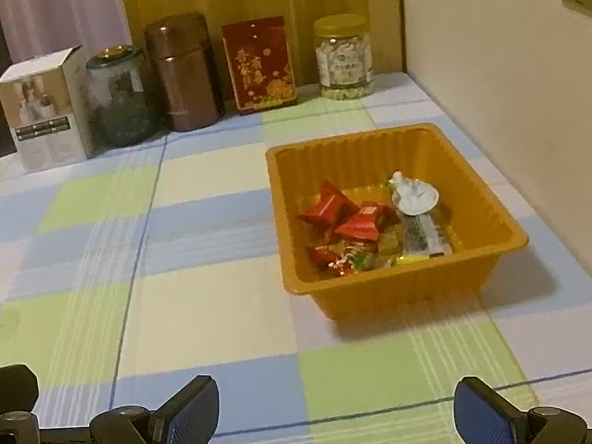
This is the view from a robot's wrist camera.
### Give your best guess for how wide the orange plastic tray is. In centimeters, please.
21.3 centimetres

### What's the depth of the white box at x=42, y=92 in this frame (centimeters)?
72.2 centimetres

